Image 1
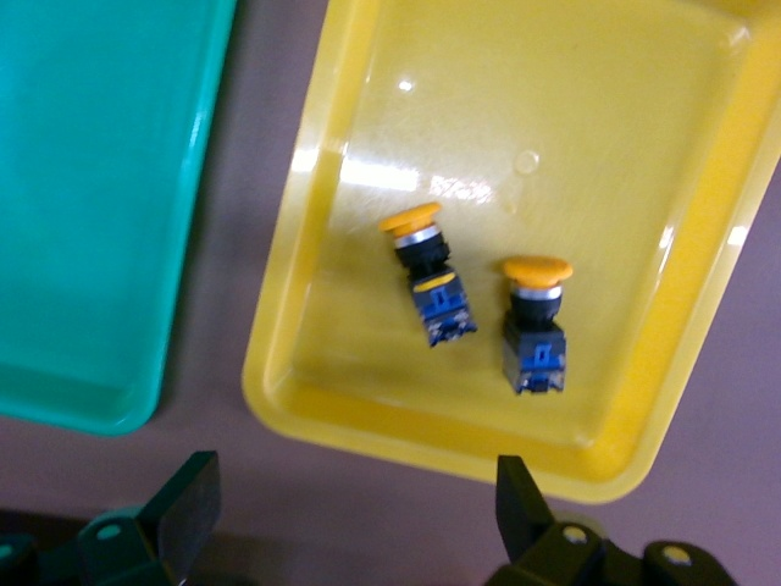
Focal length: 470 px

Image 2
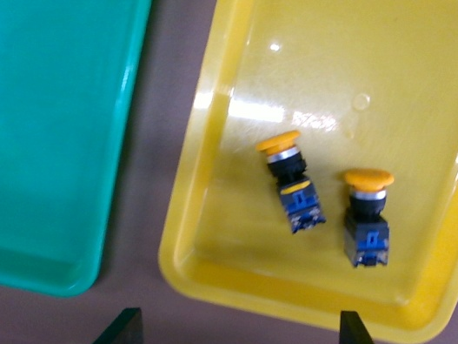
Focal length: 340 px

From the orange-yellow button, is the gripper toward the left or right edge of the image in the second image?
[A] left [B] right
A
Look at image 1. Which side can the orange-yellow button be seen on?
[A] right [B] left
A
